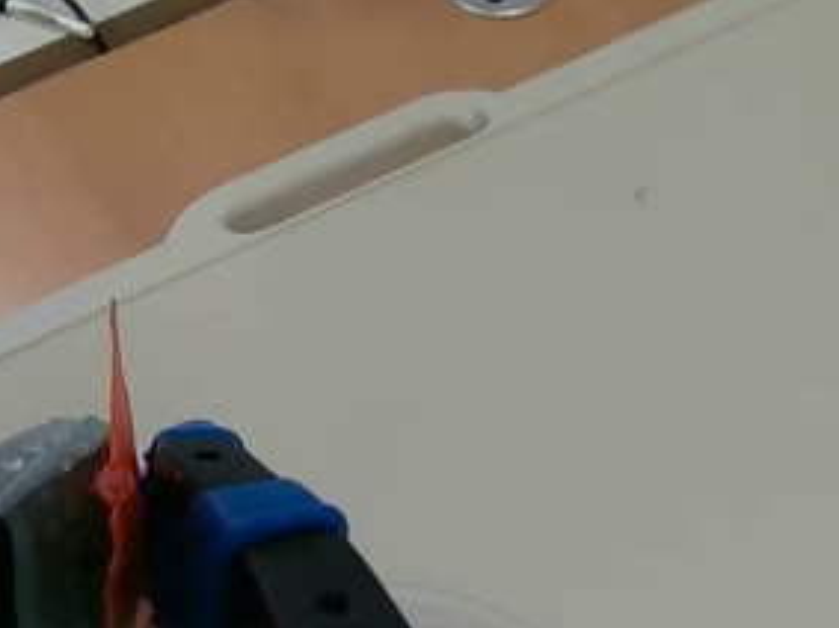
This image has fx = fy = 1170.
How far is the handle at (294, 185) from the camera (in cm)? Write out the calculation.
Real size ~ 13.2 cm
Endpoints: (170, 241), (487, 100)
Apparent size = sqrt((487 - 170)**2 + (241 - 100)**2) = 347 px
Depth = focal length * real size / apparent size = 1170 * 13.2 / 347 = 44.5 cm
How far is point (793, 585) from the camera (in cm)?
29.4
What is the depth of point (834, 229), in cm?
36.1
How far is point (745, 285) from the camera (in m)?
0.35
